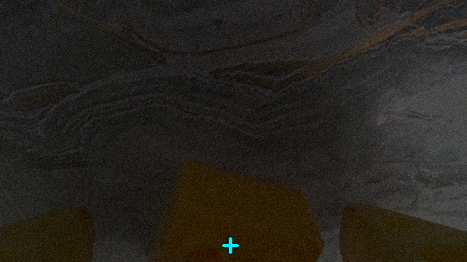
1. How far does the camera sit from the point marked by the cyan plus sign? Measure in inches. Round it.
roughly 3 inches
